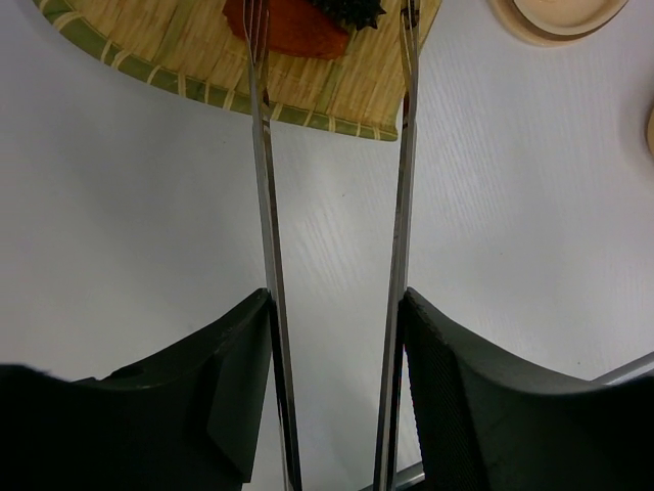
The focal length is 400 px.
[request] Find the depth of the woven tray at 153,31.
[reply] Somewhere near 8.2 in.
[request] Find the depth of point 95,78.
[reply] Somewhere near 8.9 in.
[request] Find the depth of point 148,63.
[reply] Somewhere near 8.0 in.
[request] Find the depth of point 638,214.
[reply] Somewhere near 13.0 in.
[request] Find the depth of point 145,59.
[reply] Somewhere near 8.0 in.
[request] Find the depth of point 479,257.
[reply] Somewhere near 12.4 in.
